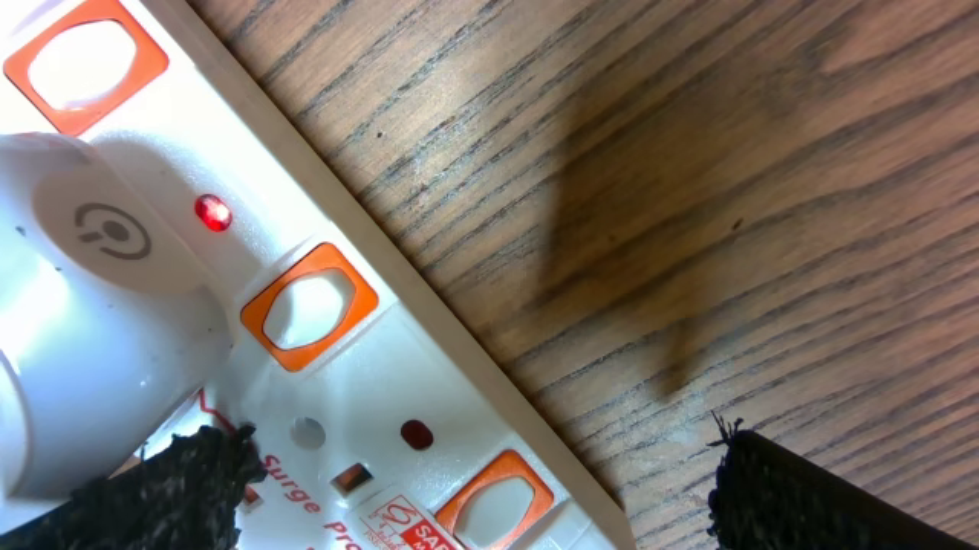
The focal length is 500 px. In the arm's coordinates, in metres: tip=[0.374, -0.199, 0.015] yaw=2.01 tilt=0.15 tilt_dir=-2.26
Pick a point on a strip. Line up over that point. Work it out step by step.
Strip: pixel (383, 399)
Going straight down, the gripper lands at: (485, 443)
Offset right in the picture ≈ -0.020 m
Offset up in the picture ≈ 0.009 m
Picture right, in the arm's axes = (cos(yaw), sin(yaw)) = (cos(2.01), sin(2.01)) = (-0.425, 0.905)
Picture up, in the arm's axes = (-sin(yaw), cos(yaw)) = (-0.905, -0.425)
Move = offset right × picture right + offset up × picture up = -0.020 × (-0.425, 0.905) + 0.009 × (-0.905, -0.425) = (0.000, -0.022) m
New position = tip + move = (0.374, -0.199) + (0.000, -0.022) = (0.374, -0.221) m
Length of the move = √(0.000² + (-0.022)²) = 0.022 m
Already lined up (within 0.02 m)? 0.022 ≥ 0.02, so no
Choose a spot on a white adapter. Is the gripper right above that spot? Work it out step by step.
White adapter: pixel (77, 306)
Going straight down, the gripper lands at: (485, 443)
Offset right in the picture ≈ -0.047 m
Offset up in the picture ≈ 0.039 m
Picture right, in the arm's axes = (cos(yaw), sin(yaw)) = (cos(2.01), sin(2.01)) = (-0.425, 0.905)
Picture up, in the arm's axes = (-sin(yaw), cos(yaw)) = (-0.905, -0.425)
Move = offset right × picture right + offset up × picture up = -0.047 × (-0.425, 0.905) + 0.039 × (-0.905, -0.425) = (-0.015, -0.059) m
New position = tip + move = (0.374, -0.199) + (-0.015, -0.059) = (0.359, -0.258) m
Length of the move = √((-0.015)² + (-0.059)²) = 0.061 m
Lined up (within 0.02 m)? 0.061 ≥ 0.02, so no
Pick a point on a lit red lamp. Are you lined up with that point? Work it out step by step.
Lit red lamp: pixel (211, 213)
Going straight down, the gripper lands at: (485, 443)
Offset right in the picture ≈ -0.049 m
Offset up in the picture ≈ 0.045 m
Picture right, in the arm's axes = (cos(yaw), sin(yaw)) = (cos(2.01), sin(2.01)) = (-0.425, 0.905)
Picture up, in the arm's axes = (-sin(yaw), cos(yaw)) = (-0.905, -0.425)
Move = offset right × picture right + offset up × picture up = -0.049 × (-0.425, 0.905) + 0.045 × (-0.905, -0.425) = (-0.020, -0.063) m
New position = tip + move = (0.374, -0.199) + (-0.020, -0.063) = (0.354, -0.262) m
Length of the move = √((-0.020)² + (-0.063)²) = 0.066 m
Lined up (within 0.02 m)? 0.066 ≥ 0.02, so no
